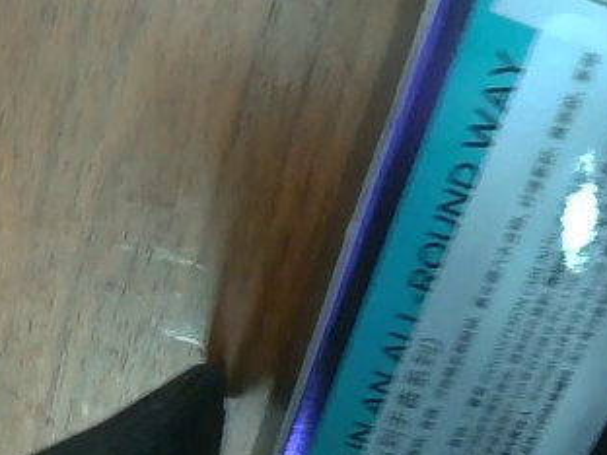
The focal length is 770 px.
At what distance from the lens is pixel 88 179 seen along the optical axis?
145 mm

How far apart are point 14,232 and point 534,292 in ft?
0.33

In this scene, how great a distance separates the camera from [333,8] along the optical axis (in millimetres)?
130

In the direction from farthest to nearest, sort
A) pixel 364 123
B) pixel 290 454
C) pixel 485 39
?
pixel 364 123, pixel 290 454, pixel 485 39

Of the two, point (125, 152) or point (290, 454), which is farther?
point (125, 152)

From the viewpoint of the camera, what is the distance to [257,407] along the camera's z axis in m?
0.16

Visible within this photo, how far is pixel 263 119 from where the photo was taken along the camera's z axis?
0.451ft

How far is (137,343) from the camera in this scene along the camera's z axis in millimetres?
155

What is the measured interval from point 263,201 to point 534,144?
62 mm

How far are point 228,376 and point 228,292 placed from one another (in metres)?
0.02

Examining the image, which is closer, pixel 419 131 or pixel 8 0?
pixel 419 131

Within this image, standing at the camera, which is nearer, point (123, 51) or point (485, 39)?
point (485, 39)

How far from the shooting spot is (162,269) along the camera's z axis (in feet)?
0.49

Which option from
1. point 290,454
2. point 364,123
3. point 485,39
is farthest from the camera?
point 364,123

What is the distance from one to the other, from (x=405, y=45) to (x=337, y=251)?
0.04 m

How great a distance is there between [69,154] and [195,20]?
34 millimetres

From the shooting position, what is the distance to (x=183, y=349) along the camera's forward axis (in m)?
0.15

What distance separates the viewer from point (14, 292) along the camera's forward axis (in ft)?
0.51

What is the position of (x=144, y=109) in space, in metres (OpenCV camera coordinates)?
(-0.027, -0.020, 0.140)

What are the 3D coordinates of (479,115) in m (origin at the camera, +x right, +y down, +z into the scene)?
(0.021, -0.013, 0.091)

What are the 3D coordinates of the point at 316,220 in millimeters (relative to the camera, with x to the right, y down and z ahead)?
(3, -1, 142)

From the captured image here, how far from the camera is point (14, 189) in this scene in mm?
148

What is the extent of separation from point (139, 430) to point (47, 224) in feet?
0.18
